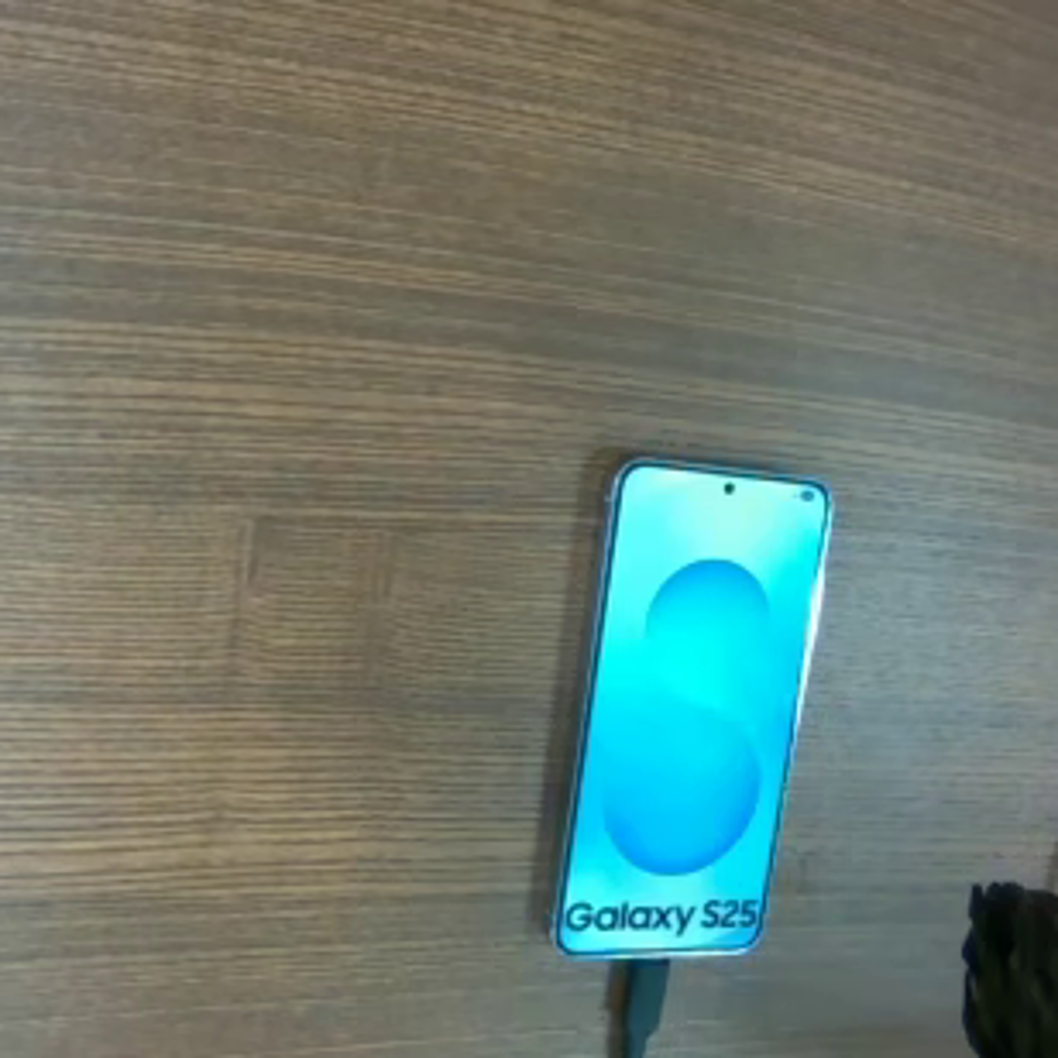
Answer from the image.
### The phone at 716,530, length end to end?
146 millimetres

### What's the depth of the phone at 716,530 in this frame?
318 millimetres

